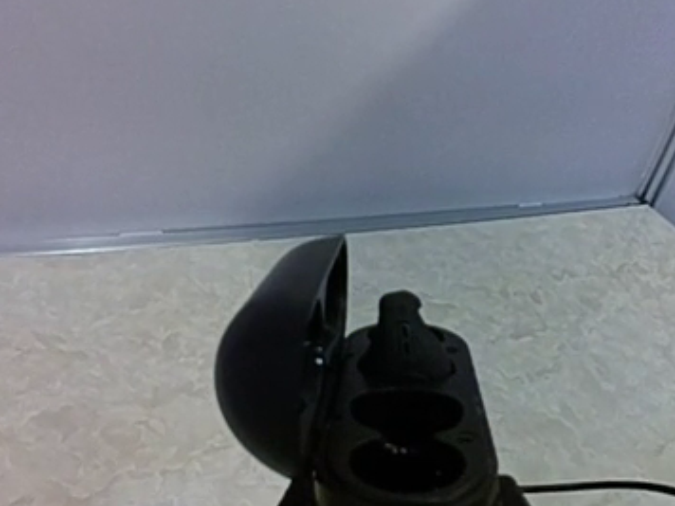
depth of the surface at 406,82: 653 mm.
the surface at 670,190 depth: 973 mm.
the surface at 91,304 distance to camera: 518 mm.
